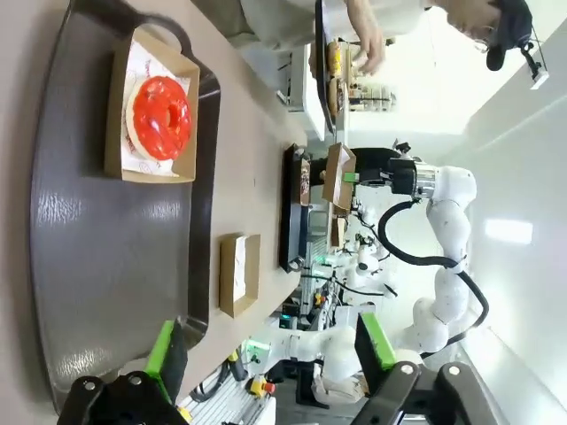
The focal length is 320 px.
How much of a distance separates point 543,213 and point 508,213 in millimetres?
676

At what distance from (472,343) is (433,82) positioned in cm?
361.4

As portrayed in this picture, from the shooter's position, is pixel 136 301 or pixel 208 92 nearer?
pixel 136 301

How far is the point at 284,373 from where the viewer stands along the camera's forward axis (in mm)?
3044

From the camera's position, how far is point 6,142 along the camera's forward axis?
172mm

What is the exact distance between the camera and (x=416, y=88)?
4.255 meters

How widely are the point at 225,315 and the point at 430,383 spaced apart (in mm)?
555

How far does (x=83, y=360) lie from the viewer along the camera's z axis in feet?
0.838

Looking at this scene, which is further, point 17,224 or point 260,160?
point 260,160

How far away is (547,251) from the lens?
2.020m

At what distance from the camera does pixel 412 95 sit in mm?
4385

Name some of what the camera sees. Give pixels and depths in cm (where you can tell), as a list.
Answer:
- empty lined box [240, 275]
- red donut [160, 118]: 30.4 cm

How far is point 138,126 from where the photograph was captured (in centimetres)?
28.8

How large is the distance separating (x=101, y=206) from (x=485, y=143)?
4.211 meters

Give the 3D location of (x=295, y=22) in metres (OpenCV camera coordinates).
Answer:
(0.042, -0.462, 0.659)

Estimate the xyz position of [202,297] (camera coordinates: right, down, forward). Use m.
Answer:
(-0.111, 0.115, 0.457)

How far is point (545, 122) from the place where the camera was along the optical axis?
6.560 feet

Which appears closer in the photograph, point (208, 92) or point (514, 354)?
point (208, 92)
